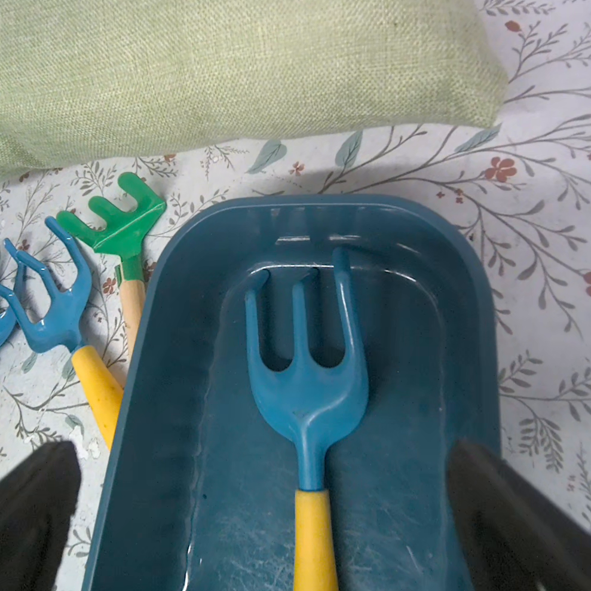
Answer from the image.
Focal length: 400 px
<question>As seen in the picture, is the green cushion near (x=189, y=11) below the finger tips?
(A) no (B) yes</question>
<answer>A</answer>
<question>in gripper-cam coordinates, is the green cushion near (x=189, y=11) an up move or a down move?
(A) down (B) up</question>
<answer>B</answer>
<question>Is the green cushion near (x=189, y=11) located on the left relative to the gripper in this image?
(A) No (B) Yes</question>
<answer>B</answer>
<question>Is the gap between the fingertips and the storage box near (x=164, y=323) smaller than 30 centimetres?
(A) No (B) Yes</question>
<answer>B</answer>
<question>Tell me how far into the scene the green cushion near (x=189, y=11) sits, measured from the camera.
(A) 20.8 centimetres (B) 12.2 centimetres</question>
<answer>A</answer>
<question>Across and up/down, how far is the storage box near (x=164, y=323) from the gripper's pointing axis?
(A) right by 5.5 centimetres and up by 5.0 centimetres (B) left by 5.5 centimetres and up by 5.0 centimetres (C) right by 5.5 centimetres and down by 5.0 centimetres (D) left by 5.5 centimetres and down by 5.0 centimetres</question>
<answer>D</answer>
